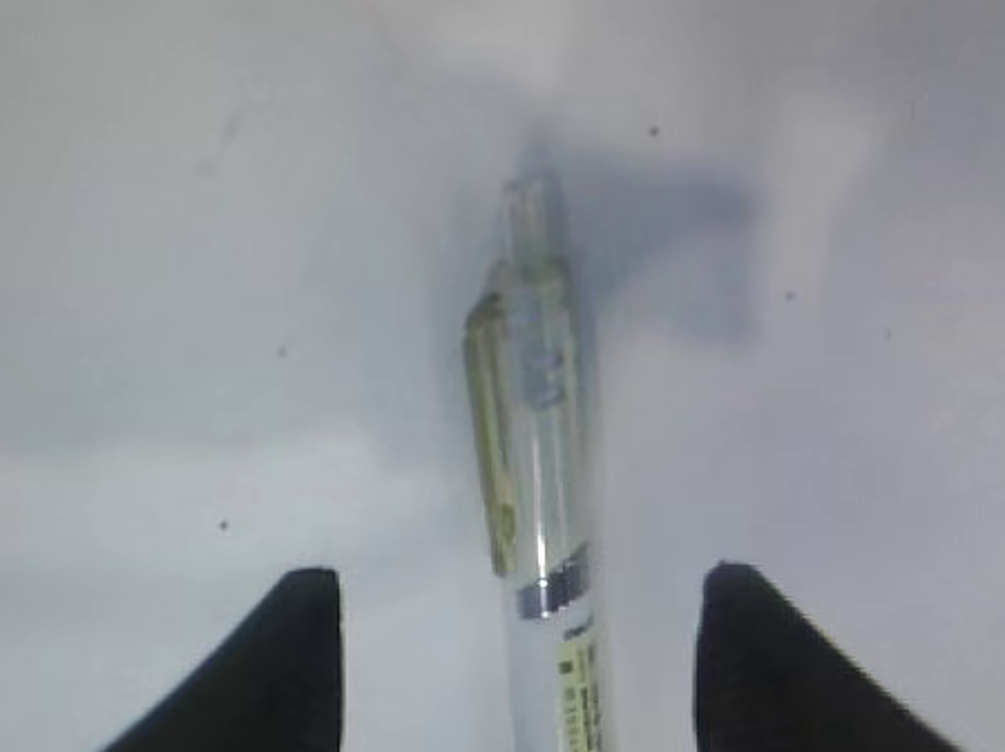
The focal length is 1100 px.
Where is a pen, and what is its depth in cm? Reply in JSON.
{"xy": [521, 331], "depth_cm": 14.6}
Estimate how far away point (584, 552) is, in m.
0.158
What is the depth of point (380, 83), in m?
0.146
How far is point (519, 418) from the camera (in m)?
0.149
